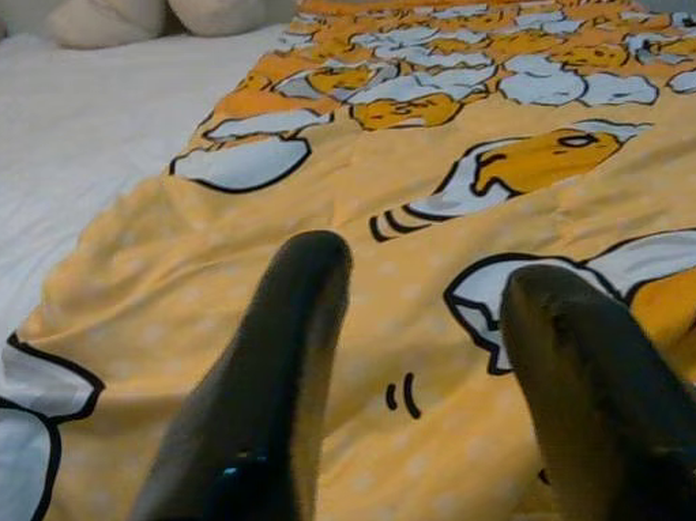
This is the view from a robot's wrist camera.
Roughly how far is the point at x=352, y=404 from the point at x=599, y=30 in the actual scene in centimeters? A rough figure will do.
84 centimeters
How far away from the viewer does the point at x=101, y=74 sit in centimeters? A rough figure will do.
97 centimeters
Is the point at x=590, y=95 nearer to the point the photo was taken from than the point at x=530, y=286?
No
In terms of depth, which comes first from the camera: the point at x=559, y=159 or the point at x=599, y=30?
The point at x=559, y=159
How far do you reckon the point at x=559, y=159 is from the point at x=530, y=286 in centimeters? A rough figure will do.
40 centimeters
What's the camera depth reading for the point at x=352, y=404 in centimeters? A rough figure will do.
29 centimeters
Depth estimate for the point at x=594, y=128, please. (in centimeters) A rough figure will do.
50 centimeters
